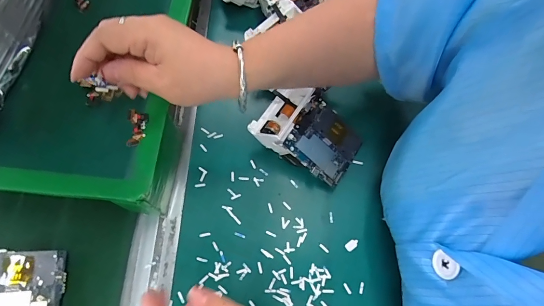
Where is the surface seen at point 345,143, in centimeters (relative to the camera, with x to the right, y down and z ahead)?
(8.3, -1.0, 38.2)

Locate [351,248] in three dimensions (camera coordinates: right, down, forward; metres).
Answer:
(0.085, 0.103, 0.362)

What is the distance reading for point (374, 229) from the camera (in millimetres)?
371

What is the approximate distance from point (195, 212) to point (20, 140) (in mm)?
174

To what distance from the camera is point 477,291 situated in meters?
0.200

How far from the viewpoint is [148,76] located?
0.857 ft

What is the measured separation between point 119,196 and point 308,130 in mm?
195

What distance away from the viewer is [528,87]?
19.8 cm

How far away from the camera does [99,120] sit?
12.25 inches

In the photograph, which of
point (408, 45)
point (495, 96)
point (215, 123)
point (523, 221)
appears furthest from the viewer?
point (215, 123)

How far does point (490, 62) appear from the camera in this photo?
0.215 meters

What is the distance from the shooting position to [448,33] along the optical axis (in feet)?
0.852

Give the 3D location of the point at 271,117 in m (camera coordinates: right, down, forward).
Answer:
(-0.001, -0.040, 0.377)

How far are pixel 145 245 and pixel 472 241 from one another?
0.979ft

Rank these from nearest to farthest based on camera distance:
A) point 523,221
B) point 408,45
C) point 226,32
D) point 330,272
point 523,221 < point 408,45 < point 330,272 < point 226,32

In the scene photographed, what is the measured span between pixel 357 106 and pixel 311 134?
102 mm

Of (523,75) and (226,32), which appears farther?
(226,32)

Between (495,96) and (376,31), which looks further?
(376,31)

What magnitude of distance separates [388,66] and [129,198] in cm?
25.6

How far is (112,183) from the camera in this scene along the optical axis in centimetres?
29.1

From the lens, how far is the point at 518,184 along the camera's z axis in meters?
0.196

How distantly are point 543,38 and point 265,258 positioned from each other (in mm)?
290

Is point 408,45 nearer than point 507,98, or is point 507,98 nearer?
point 507,98
